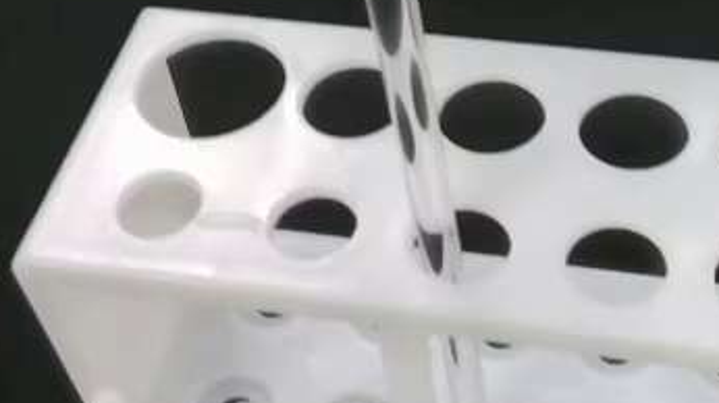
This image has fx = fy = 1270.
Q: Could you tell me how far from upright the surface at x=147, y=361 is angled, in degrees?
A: ~5°
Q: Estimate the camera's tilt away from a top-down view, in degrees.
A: ~38°
